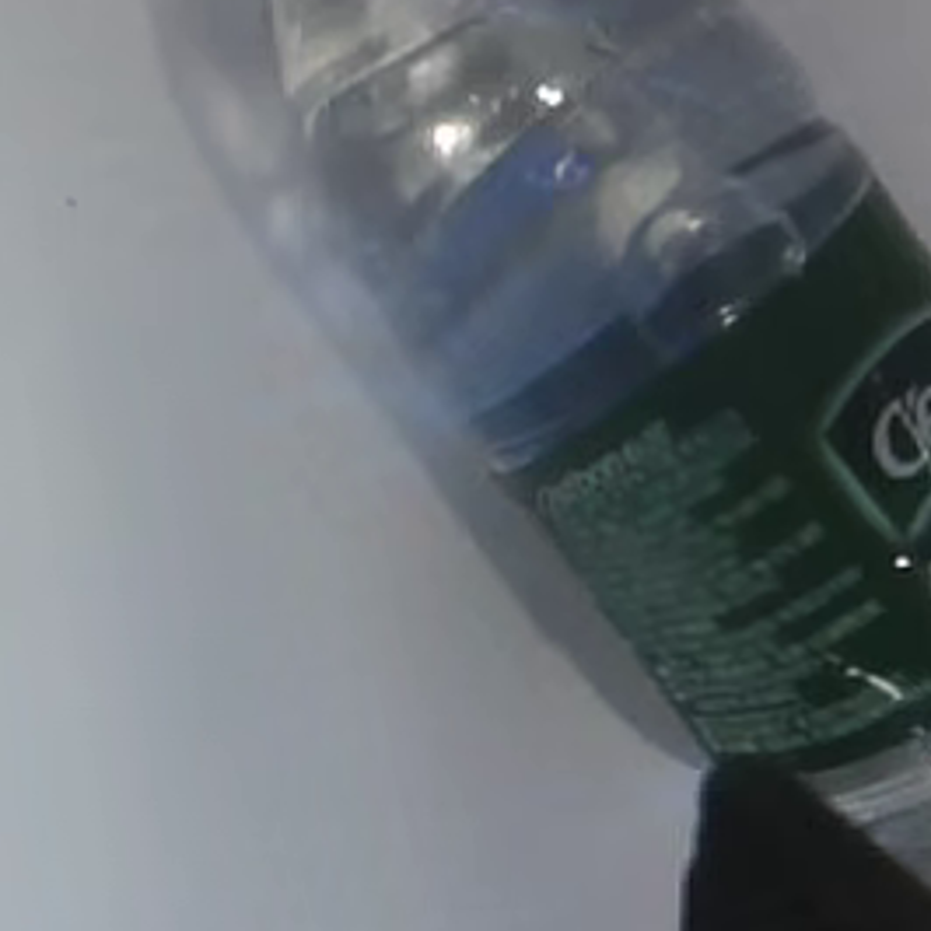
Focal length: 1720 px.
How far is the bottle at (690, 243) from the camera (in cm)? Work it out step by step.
Actual span ≈ 5.7 cm
Opposite edges: (466, 430), (832, 126)
Span in pixels = √((832 - 466)² + (430 - 126)²) = 476 px
Distance from the camera = focal length · actual span / span in pixels = 1720 · 5.7 / 476 = 20.6 cm
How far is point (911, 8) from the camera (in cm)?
25.2
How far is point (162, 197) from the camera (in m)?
0.25
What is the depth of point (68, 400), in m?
0.25
